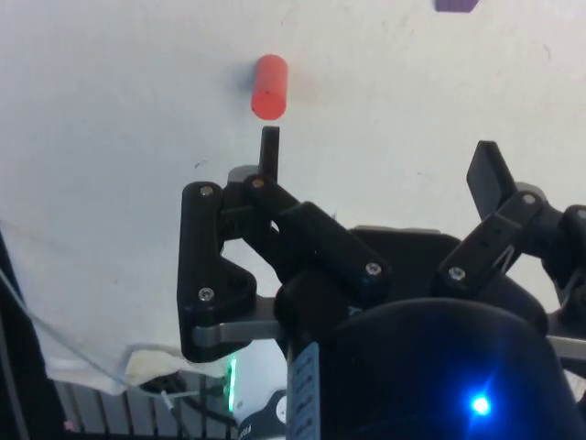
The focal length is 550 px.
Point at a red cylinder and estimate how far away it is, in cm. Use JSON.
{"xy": [269, 93], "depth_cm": 44.6}
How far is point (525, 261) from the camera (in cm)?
65.9
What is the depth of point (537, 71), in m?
0.50
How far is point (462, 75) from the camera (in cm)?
50.1
